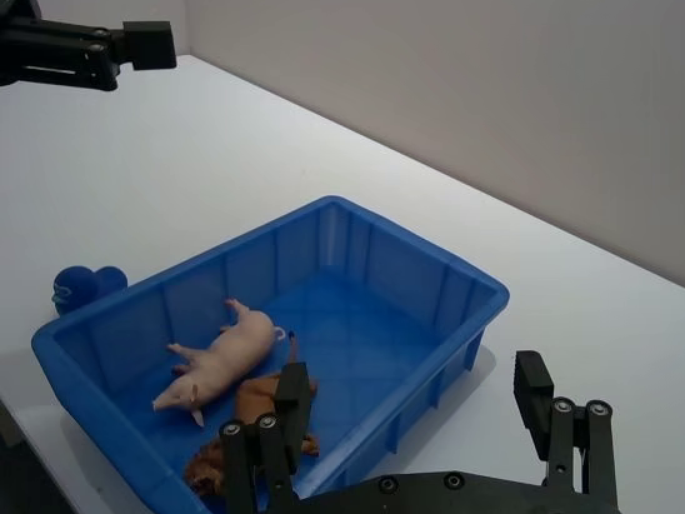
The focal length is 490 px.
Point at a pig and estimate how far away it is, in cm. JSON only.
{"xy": [243, 344], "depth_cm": 33.6}
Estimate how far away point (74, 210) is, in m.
0.484
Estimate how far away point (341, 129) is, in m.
0.727
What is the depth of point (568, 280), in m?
0.490
